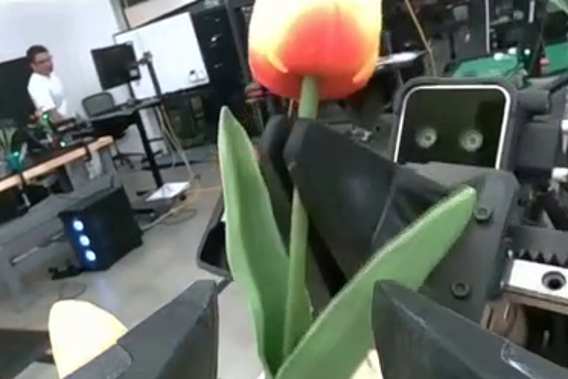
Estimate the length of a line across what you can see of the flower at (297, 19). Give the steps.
Real size ≈ 3.3 cm
Opposite edges: (250, 19), (379, 19)
Size in the image = 379 - 250 = 129 px
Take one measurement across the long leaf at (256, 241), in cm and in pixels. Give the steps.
Real size ≈ 1.5 cm
Opposite edges: (227, 248), (281, 237)
Size in the image = √((281 - 227)² + (248 - 237)²) = 55 px
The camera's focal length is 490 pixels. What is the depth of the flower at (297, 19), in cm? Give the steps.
Depth = focal length · real size / size in the image = 490 · 3.3 / 129 = 12.5 cm
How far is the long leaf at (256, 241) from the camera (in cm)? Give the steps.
Depth = focal length · real size / size in the image = 490 · 1.5 / 55 = 13.4 cm
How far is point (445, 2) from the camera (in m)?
4.317
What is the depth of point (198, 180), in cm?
508.8
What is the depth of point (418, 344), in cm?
8.2
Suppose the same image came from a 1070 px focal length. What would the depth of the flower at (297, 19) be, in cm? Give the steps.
Depth = focal length · real size / size in the image = 1070 · 3.3 / 129 = 27.4 cm
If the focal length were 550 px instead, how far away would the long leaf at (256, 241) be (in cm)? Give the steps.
Depth = focal length · real size / size in the image = 550 · 1.5 / 55 = 15.0 cm
